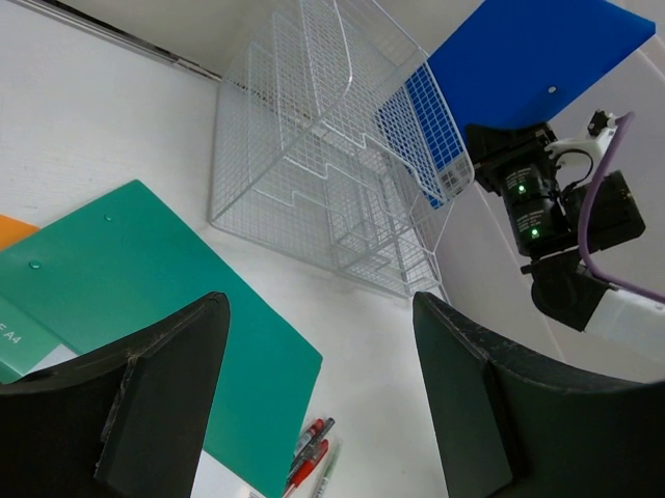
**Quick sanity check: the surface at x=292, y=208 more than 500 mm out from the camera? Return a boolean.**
True

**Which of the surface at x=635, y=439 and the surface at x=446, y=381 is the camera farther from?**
The surface at x=446, y=381

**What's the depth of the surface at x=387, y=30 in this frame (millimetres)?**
681 mm

